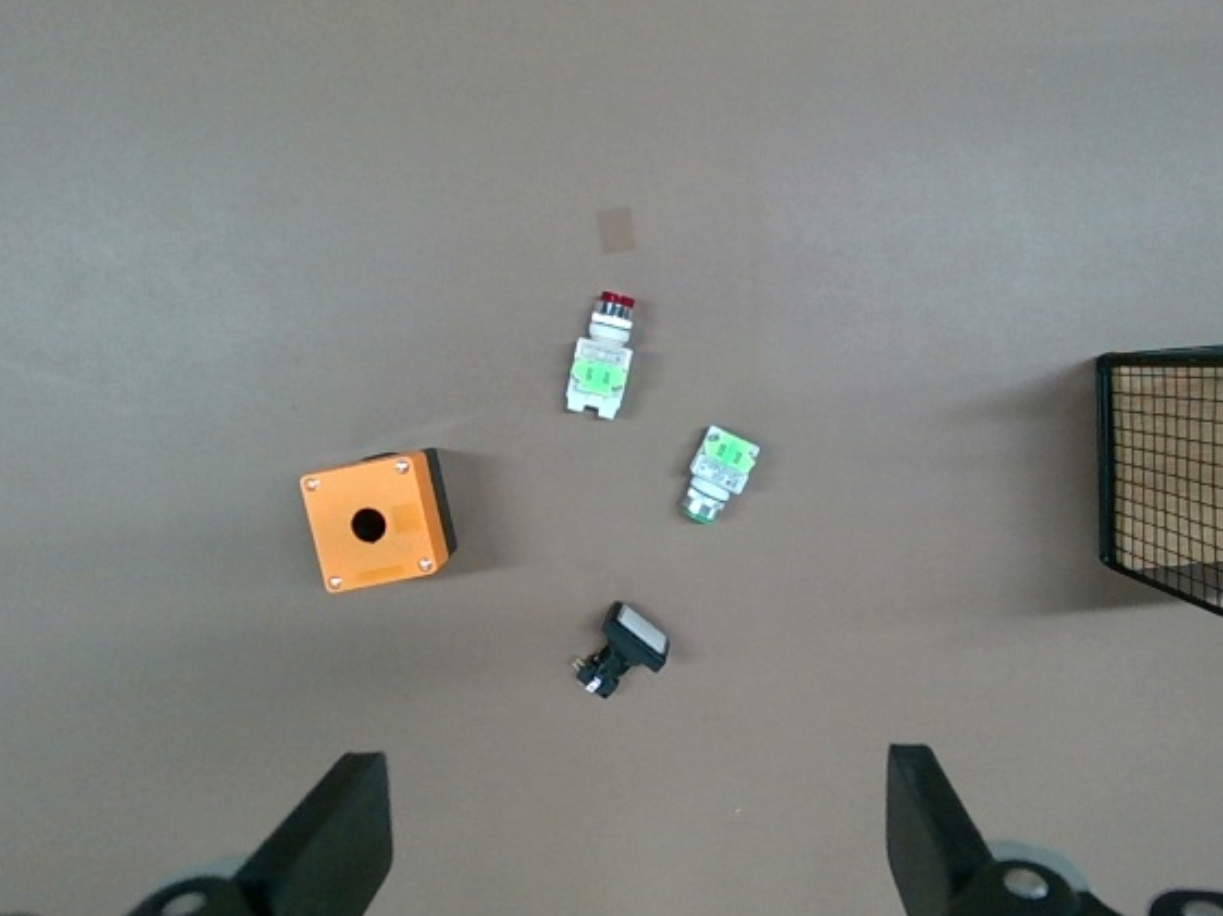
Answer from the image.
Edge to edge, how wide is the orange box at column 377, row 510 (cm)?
Around 8.2 centimeters, I'd say.
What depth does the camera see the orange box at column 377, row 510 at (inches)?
The depth is 20.9 inches.
